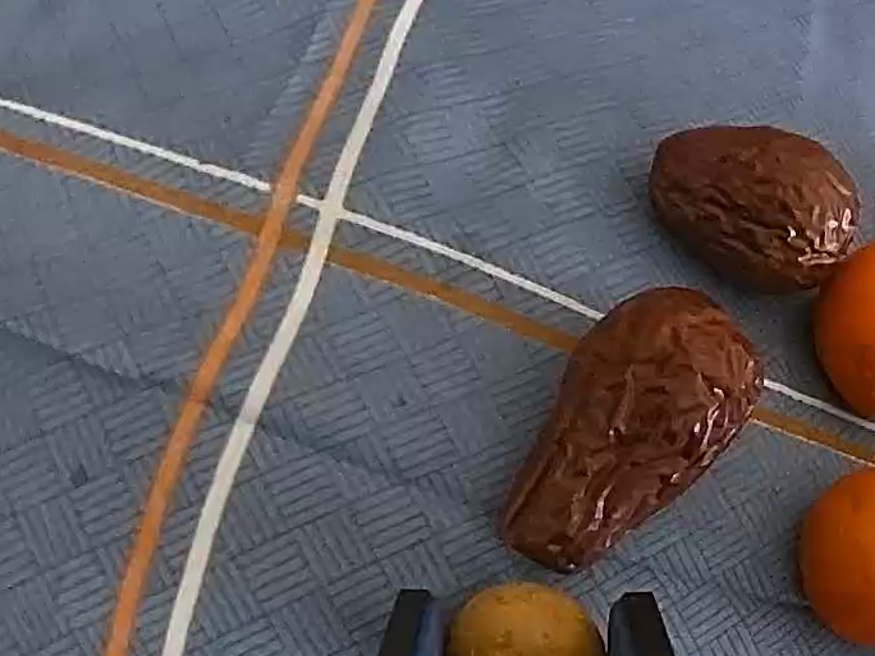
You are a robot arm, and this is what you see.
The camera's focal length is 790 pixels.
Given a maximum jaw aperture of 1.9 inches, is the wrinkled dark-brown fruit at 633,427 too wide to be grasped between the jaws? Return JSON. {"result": false}
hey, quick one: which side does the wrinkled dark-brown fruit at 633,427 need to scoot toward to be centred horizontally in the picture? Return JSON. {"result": "left"}
